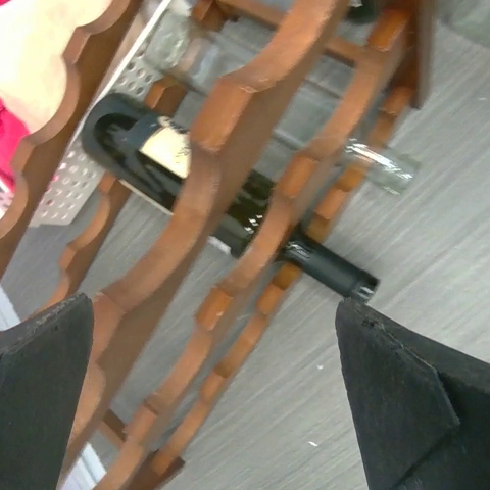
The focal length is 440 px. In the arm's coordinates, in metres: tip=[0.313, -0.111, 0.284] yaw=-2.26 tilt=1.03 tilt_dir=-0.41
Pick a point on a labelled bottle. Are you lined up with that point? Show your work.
Labelled bottle: at (135, 142)
Spot straight below the gripper: (342, 294)
Offset right in the image: about -0.158 m
Offset up in the image: about 0.130 m
Image right, in the arm's axes = (cos(yaw), sin(yaw)) = (cos(-2.26), sin(-2.26)) = (-0.636, -0.772)
Image up, in the arm's axes = (-sin(yaw), cos(yaw)) = (0.772, -0.636)
Move = offset right * image right + offset up * image up = -0.158 * (-0.636, -0.772) + 0.130 * (0.772, -0.636) = (0.201, 0.039) m
New position = tip + move = (0.313, -0.111) + (0.201, 0.039) = (0.514, -0.072) m
Length of the move = sqrt(0.201^2 + 0.039^2) = 0.205 m
Lined up (within 0.02 m)? 0.205 >= 0.02, so no
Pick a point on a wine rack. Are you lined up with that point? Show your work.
Wine rack: at (390, 63)
Spot straight below the gripper: (342, 294)
Offset right in the image: about 0.053 m
Offset up in the image: about 0.137 m
Image right, in the arm's axes = (cos(yaw), sin(yaw)) = (cos(-2.26), sin(-2.26)) = (-0.636, -0.772)
Image up, in the arm's axes = (-sin(yaw), cos(yaw)) = (0.772, -0.636)
Move = offset right * image right + offset up * image up = 0.053 * (-0.636, -0.772) + 0.137 * (0.772, -0.636) = (0.072, -0.128) m
New position = tip + move = (0.313, -0.111) + (0.072, -0.128) = (0.385, -0.239) m
Length of the move = sqrt(0.072^2 + (-0.128)^2) = 0.147 m
Lined up (within 0.02 m)? 0.147 >= 0.02, so no
